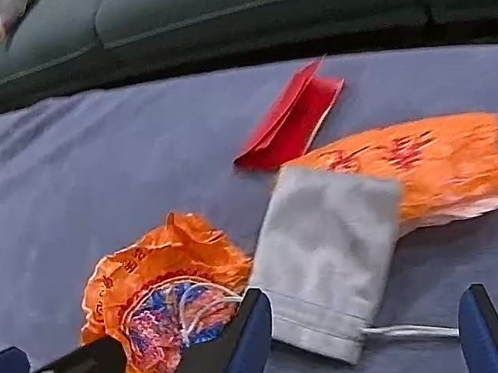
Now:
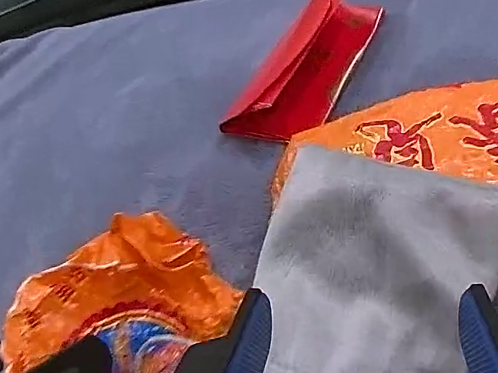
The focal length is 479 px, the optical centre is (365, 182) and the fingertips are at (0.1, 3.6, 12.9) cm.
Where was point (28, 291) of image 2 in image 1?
[104, 265]
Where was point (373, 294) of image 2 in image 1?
[326, 245]
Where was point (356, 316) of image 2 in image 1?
[317, 259]
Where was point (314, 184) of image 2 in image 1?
[293, 185]
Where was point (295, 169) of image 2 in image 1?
[281, 178]
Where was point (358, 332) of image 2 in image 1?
[318, 269]
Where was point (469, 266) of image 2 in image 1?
[376, 225]
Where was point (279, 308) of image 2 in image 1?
[272, 261]
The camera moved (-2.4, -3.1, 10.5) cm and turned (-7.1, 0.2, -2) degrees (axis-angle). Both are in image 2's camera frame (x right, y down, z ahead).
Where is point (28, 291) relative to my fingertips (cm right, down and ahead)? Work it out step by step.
Same point in image 1: (104, 265)
Lens distortion: too large to triangulate
Depth ≈ 15.6 cm
Right of the camera ≈ -13.8 cm
Down from the camera ≈ 4.5 cm
From the fingertips = (right, down, depth) − fingertips = (-13.8, 4.5, 15.6) − (0.1, 3.6, 12.9) = (-13.9, 0.9, 2.7) cm
Between the fingers? no
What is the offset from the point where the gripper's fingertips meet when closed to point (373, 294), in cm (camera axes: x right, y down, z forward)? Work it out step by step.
Same point in image 1: (326, 245)
Lens distortion: small
Without the rotation = (326, 245) rotated by (7.1, -0.2, 2) degrees = (324, 184)
Shift in y = 184 − 294 = -110 px
Pixels from centre = 184 − 182 = 2 px
Depth = (focal length × move down − pixels from centre × move ahead) / shift = (479 × (-3.1) − 2 × 10.5) / (-110) = (-1484.9 − 21) / (-110) = -1505.9 / (-110) = 13.7 cm
Right of the camera = (x − centre x) × depth / focal length = (373 − 365) × 13.7 / 479 = 0.2 cm
Down from the camera = (y − centre y) × depth / focal length = (294 − 182) × 13.7 / 479 = 3.2 cm
From the fingertips = (right, down, depth) − fingertips = (0.2, 3.2, 13.7) − (0.1, 3.6, 12.9) = (0.1, -0.4, 0.8) cm
Between the fingers? maybe
